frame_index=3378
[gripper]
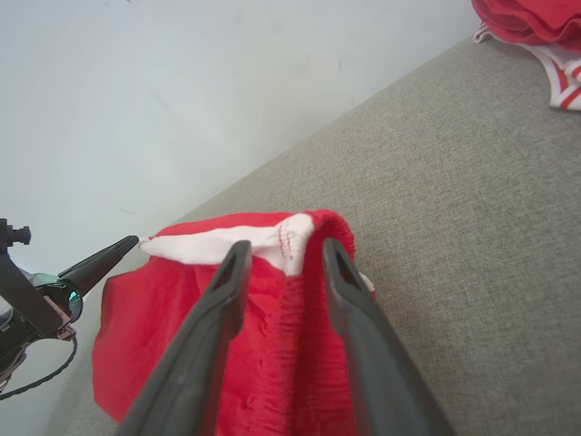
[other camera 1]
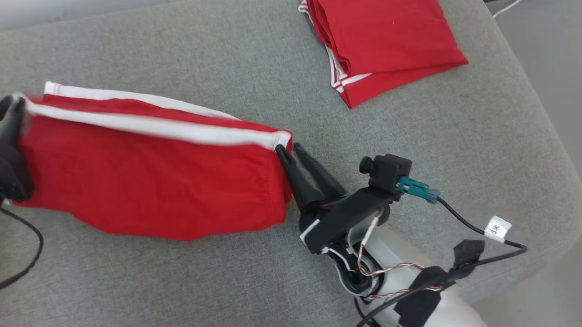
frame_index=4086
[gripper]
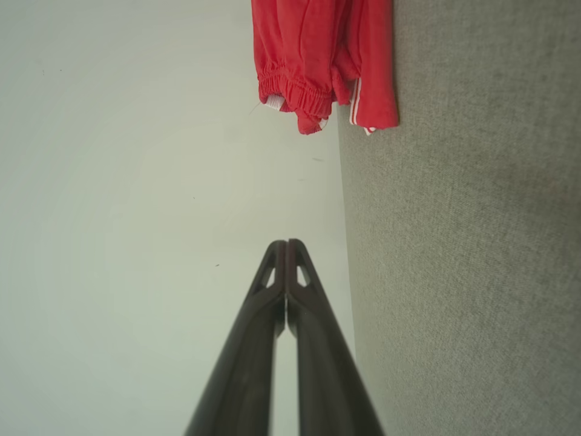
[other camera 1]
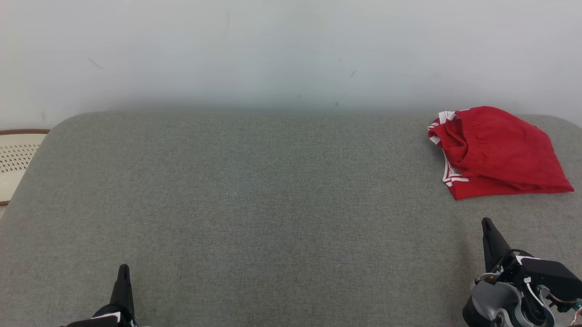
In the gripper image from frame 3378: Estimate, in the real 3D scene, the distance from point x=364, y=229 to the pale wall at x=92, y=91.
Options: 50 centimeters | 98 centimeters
50 centimeters
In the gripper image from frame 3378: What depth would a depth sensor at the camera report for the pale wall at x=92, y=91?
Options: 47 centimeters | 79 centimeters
47 centimeters
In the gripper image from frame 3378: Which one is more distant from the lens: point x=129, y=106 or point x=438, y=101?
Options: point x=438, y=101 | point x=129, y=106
point x=129, y=106
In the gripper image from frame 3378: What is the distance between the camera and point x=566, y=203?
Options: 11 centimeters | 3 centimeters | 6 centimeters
11 centimeters
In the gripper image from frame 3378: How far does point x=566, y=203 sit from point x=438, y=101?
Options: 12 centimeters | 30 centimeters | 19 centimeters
12 centimeters
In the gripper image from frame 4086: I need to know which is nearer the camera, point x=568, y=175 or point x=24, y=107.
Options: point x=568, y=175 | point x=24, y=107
point x=568, y=175
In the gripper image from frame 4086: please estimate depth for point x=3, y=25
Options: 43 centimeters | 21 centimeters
43 centimeters
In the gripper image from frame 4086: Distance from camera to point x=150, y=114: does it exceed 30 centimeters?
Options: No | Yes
Yes
